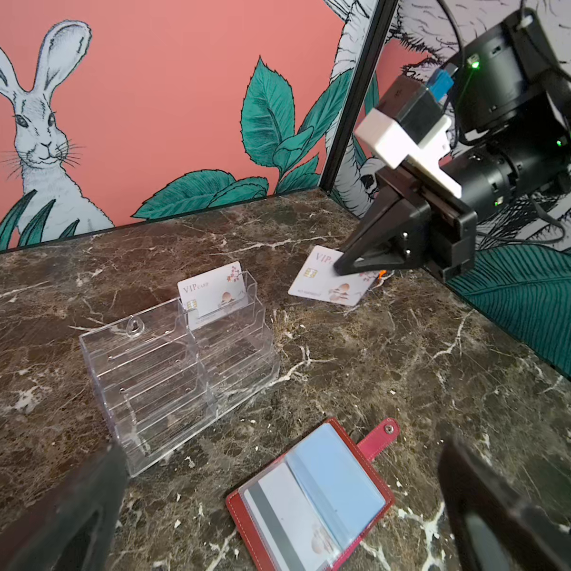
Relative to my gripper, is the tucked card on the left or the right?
right
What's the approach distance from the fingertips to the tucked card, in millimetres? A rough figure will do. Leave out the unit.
114
